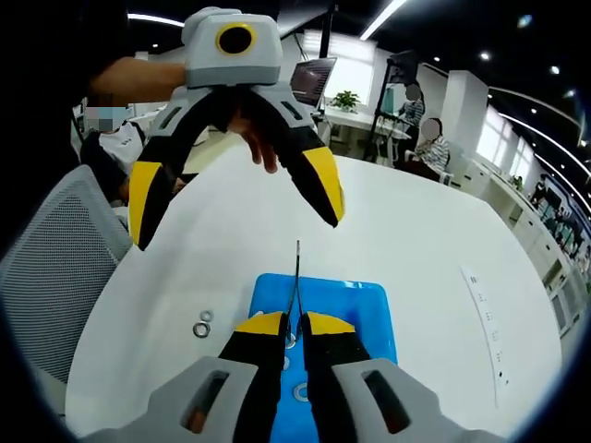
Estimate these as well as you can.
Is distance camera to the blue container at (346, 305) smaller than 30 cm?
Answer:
Yes
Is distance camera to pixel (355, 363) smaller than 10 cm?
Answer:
Yes
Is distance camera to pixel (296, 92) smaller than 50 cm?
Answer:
No
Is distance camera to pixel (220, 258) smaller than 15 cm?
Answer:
No
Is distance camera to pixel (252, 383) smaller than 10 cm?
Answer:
Yes
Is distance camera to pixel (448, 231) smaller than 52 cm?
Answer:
Yes
